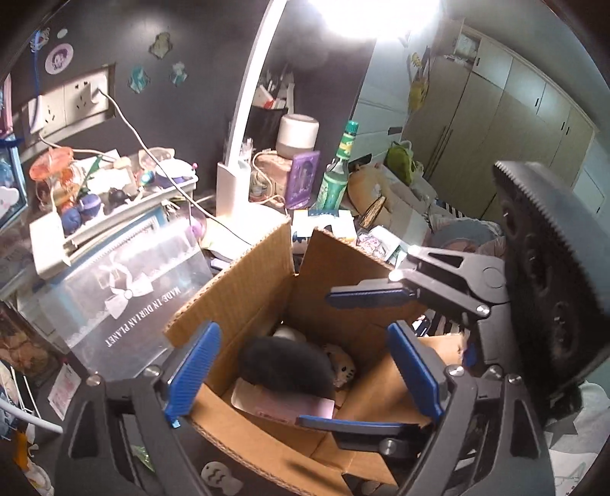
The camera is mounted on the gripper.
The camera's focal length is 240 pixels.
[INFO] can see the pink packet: yep
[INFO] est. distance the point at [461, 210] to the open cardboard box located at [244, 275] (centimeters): 280.1
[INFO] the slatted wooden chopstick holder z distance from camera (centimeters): no slatted wooden chopstick holder visible
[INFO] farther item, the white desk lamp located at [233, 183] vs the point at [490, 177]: point at [490, 177]
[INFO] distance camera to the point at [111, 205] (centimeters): 20.3
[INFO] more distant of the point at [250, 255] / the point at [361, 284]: point at [250, 255]
